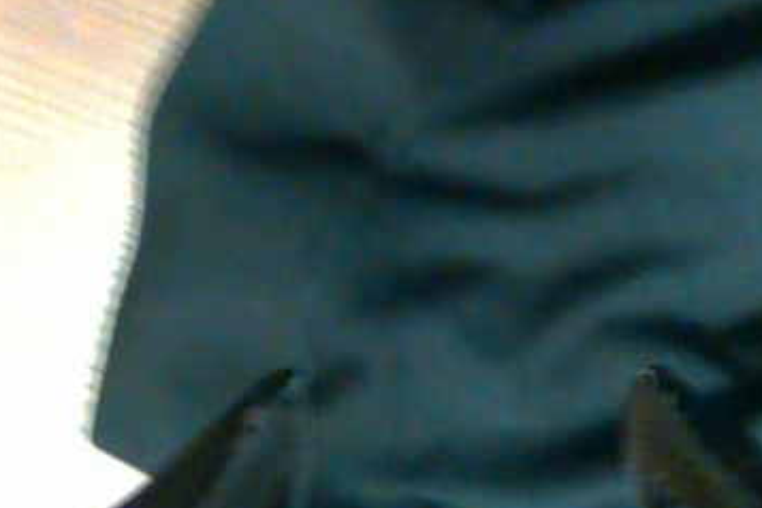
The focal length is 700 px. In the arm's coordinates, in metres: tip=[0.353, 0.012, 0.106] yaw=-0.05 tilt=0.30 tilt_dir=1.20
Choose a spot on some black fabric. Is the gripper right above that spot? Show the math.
Black fabric: pixel (639, 156)
Where the gripper would land: (429, 201)
Offset right in the image ≈ 0.064 m
Offset up in the image ≈ 0.014 m
Image right, in the arm's axes = (cos(yaw), sin(yaw)) = (cos(-0.05), sin(-0.05)) = (0.999, -0.050)
Image up, in the arm's axes = (-sin(yaw), cos(yaw)) = (0.050, 0.999)
Move = offset right × image right + offset up × image up = 0.064 × (0.999, -0.050) + 0.014 × (0.050, 0.999) = (0.065, 0.011) m
New position = tip + move = (0.353, 0.012) + (0.065, 0.011) = (0.418, 0.023) m
Distance to move = √(0.065² + 0.011²) = 0.066 m
Lined up (within 0.02 m)? 0.066 ≥ 0.02, so no
